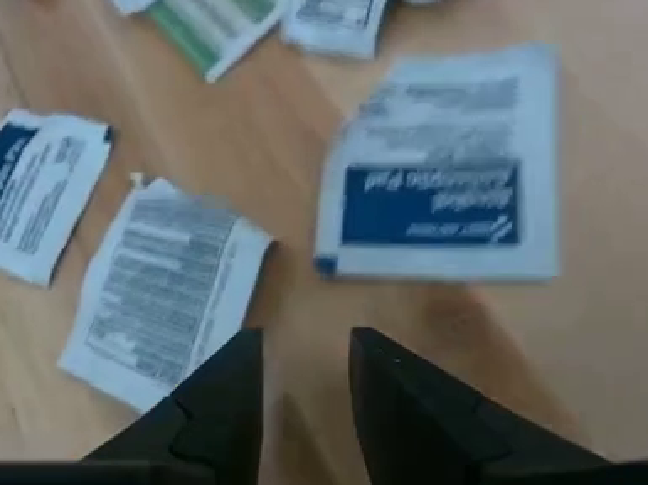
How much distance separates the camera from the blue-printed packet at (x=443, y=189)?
It's about 11.7 centimeters away.

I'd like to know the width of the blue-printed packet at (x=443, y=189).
The blue-printed packet at (x=443, y=189): about 4.8 centimeters.

